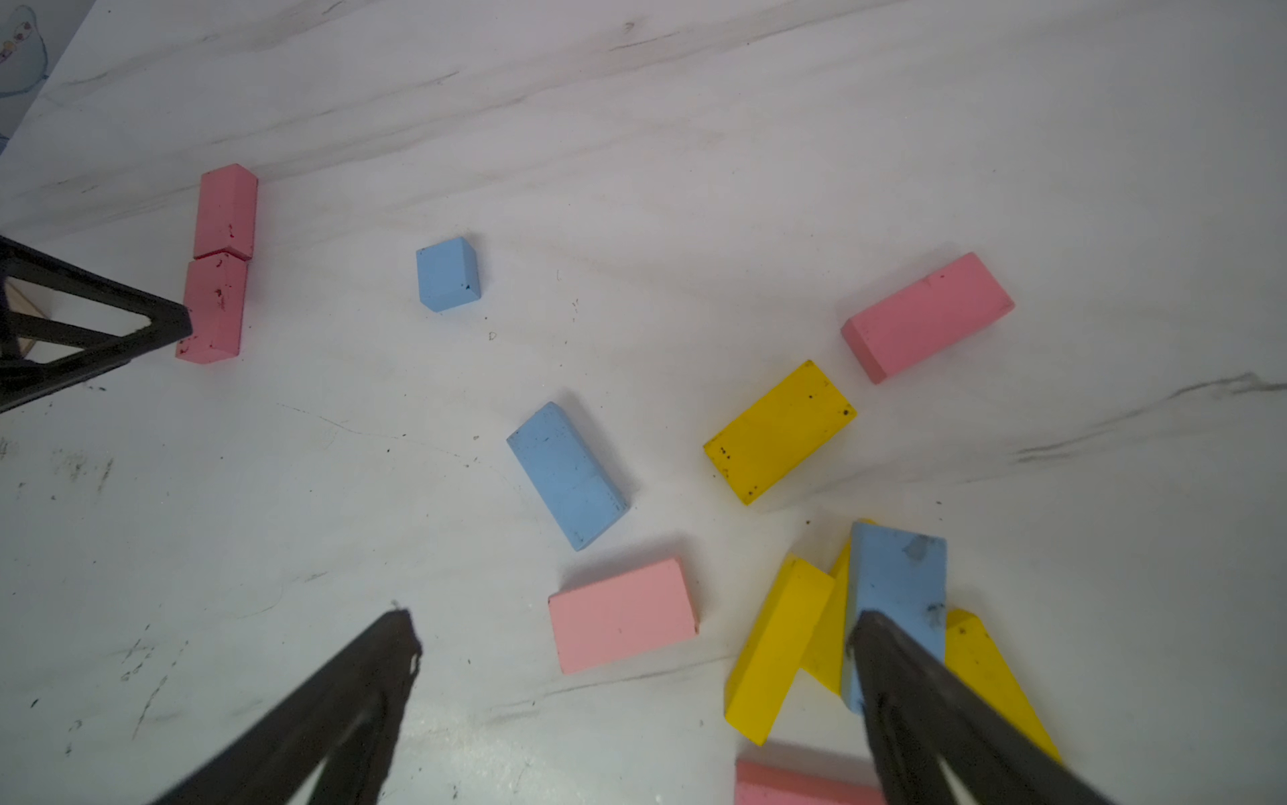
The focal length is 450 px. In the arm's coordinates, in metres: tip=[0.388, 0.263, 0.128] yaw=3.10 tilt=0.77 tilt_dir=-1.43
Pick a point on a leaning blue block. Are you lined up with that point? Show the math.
Leaning blue block: at (898, 593)
Where the gripper would land if lowered straight down: (672, 588)
Gap right in the image ~ 0.083 m
Gap up in the image ~ 0.002 m
Image right, in the arm's axes = (cos(yaw), sin(yaw)) = (cos(3.10), sin(3.10)) = (-0.999, 0.042)
Image up, in the arm's axes = (-sin(yaw), cos(yaw)) = (-0.042, -0.999)
Move = gap right * image right + gap up * image up = 0.083 * (-0.999, 0.042) + 0.002 * (-0.042, -0.999) = (-0.083, 0.001) m
Target = tip + move = (0.388, 0.263) + (-0.083, 0.001) = (0.305, 0.264) m
Length of the move = sqrt((-0.083)**2 + 0.001**2) = 0.083 m
Lined up (within 0.02 m)? 0.083 >= 0.02, so no
